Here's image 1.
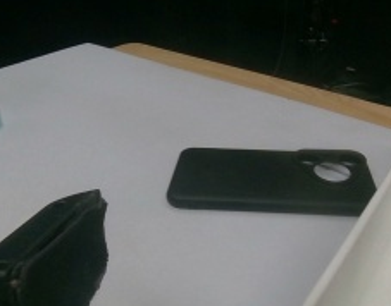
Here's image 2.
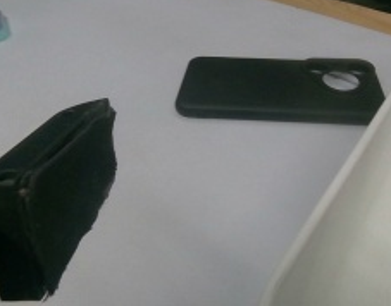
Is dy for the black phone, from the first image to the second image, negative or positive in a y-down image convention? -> negative
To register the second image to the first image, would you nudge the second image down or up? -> down
